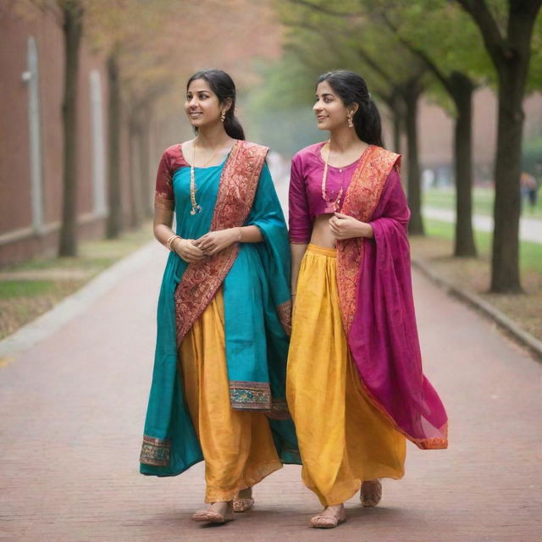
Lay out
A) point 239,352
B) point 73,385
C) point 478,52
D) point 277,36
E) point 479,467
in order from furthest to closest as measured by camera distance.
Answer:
point 277,36 → point 478,52 → point 73,385 → point 479,467 → point 239,352

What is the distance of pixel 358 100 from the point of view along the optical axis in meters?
10.3

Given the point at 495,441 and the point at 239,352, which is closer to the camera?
the point at 239,352

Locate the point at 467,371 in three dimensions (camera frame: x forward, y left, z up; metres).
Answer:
(18.81, -1.60, -0.82)

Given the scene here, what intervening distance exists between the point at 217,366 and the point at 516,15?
1832 centimetres

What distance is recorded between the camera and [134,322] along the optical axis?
2496 centimetres

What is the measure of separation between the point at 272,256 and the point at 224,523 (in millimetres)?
1237

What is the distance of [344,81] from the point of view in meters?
10.2

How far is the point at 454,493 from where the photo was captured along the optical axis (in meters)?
11.5

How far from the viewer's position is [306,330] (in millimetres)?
10181

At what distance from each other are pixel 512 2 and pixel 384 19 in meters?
10.4

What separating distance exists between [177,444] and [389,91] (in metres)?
49.8

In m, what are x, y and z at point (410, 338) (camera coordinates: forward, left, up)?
(10.45, -0.63, -0.30)

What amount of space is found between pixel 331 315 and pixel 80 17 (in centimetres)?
3200

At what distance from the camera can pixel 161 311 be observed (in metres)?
10.6

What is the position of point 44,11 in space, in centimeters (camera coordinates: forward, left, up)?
(3891, 382, 437)

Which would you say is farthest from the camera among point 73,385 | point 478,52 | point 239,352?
point 478,52

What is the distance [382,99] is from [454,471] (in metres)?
48.3

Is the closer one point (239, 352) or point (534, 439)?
point (239, 352)

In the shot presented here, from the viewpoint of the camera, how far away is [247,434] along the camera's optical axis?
10.5 m

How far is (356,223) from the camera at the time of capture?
33.3 ft

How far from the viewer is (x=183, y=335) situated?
34.4ft

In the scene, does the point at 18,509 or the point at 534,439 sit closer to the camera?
the point at 18,509
